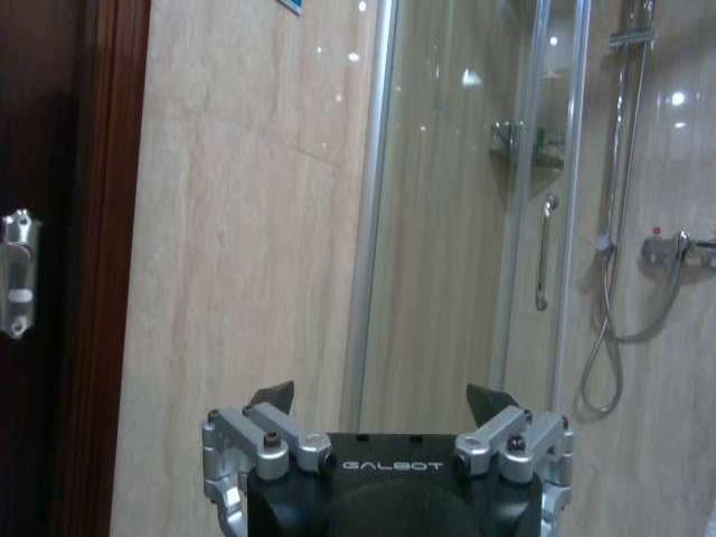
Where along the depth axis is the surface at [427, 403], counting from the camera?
The surface at [427, 403] sits about 81.6 cm away.
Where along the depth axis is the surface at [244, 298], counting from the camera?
The surface at [244, 298] sits about 77.2 cm away.
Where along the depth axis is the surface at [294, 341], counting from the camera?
The surface at [294, 341] sits about 85.3 cm away.
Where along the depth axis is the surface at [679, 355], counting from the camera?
The surface at [679, 355] sits about 108.8 cm away.
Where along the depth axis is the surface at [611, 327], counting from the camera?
The surface at [611, 327] sits about 119.8 cm away.
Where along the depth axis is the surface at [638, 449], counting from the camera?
The surface at [638, 449] sits about 112.4 cm away.
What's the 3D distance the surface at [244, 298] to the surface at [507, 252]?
Roughly 53.3 cm.
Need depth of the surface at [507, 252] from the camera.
Roughly 69.7 cm.
